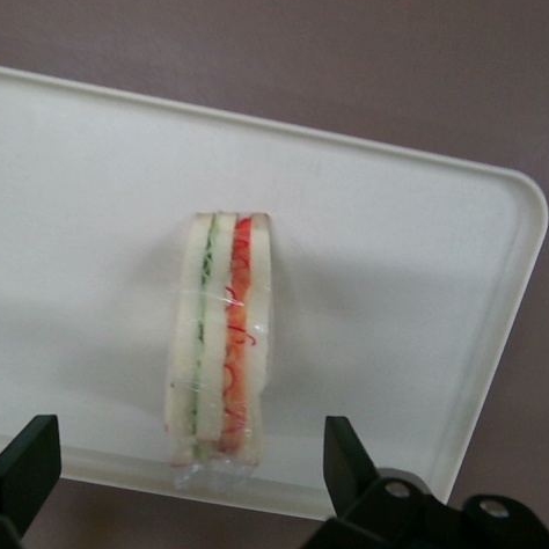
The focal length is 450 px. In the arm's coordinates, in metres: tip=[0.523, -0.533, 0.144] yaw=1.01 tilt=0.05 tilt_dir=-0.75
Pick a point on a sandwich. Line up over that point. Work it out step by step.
Sandwich: pixel (220, 337)
Spot straight below the gripper: (206, 346)
Offset right in the image ≈ 0.008 m
Offset up in the image ≈ 0.004 m
Image right, in the arm's axes = (cos(yaw), sin(yaw)) = (cos(1.01), sin(1.01)) = (0.532, 0.847)
Image up, in the arm's axes = (-sin(yaw), cos(yaw)) = (-0.847, 0.532)
Move = offset right × image right + offset up × image up = 0.008 × (0.532, 0.847) + 0.004 × (-0.847, 0.532) = (0.001, 0.009) m
Goal = tip + move = (0.523, -0.533) + (0.001, 0.009) = (0.524, -0.524) m
Distance to move = √(0.001² + 0.009²) = 0.009 m
Lined up before the move (within 0.02 m)? 0.009 < 0.02, so yes
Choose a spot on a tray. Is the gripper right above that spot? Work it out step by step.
Tray: pixel (29, 226)
Spot straight below the gripper: (206, 346)
Offset right in the image ≈ -0.117 m
Offset up in the image ≈ 0.058 m
Image right, in the arm's axes = (cos(yaw), sin(yaw)) = (cos(1.01), sin(1.01)) = (0.532, 0.847)
Image up, in the arm's axes = (-sin(yaw), cos(yaw)) = (-0.847, 0.532)
Move = offset right × image right + offset up × image up = -0.117 × (0.532, 0.847) + 0.058 × (-0.847, 0.532) = (-0.111, -0.068) m
Goal = tip + move = (0.523, -0.533) + (-0.111, -0.068) = (0.412, -0.601) m
Distance to move = √((-0.111)² + (-0.068)²) = 0.130 m
Lined up (within 0.02 m)? 0.130 ≥ 0.02, so no
